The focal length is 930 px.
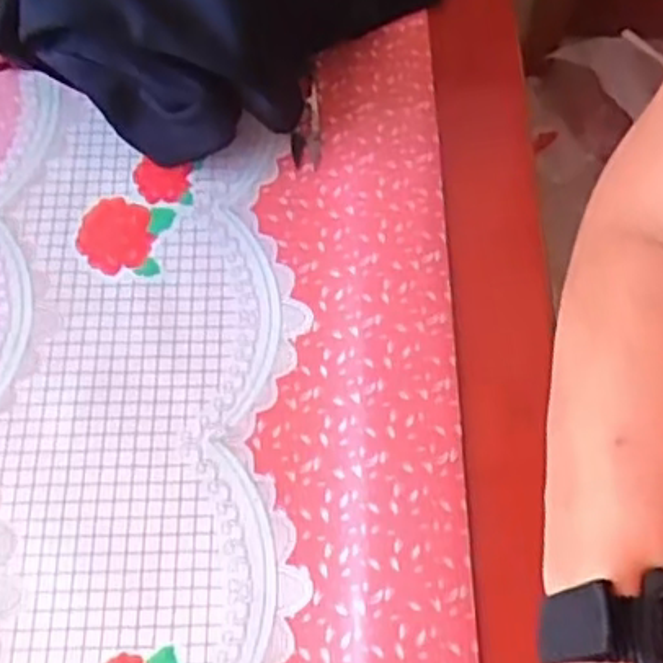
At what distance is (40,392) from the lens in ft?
1.970

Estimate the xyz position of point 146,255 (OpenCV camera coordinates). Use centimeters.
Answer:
(-12.7, -5.3, 64.0)

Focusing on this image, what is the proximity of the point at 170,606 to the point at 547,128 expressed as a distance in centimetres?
91.9

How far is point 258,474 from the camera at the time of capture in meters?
0.585

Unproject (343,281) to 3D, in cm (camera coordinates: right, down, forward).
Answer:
(0.8, -3.4, 62.9)

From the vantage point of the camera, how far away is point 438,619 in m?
0.537

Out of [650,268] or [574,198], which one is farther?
[574,198]

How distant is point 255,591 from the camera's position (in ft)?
1.834

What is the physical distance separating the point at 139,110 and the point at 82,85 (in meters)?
0.045

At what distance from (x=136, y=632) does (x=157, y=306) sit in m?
0.203

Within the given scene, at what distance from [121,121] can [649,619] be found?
47.4cm

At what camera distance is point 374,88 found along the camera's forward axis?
67.5 centimetres

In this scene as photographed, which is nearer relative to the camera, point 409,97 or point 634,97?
point 409,97

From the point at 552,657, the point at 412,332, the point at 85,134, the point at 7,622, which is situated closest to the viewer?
the point at 552,657

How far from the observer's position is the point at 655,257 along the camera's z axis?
335 mm

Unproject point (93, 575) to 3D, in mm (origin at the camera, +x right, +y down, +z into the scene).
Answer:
(-139, 143, 561)

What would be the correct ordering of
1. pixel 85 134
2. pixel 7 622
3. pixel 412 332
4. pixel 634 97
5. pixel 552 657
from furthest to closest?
pixel 634 97, pixel 85 134, pixel 412 332, pixel 7 622, pixel 552 657

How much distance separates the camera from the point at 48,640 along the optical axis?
0.547 m

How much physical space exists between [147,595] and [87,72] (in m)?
0.331

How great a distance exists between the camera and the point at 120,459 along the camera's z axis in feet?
1.918

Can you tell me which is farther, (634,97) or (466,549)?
(634,97)

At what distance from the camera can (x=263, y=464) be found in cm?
58.8

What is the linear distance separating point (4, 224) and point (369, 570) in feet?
1.121
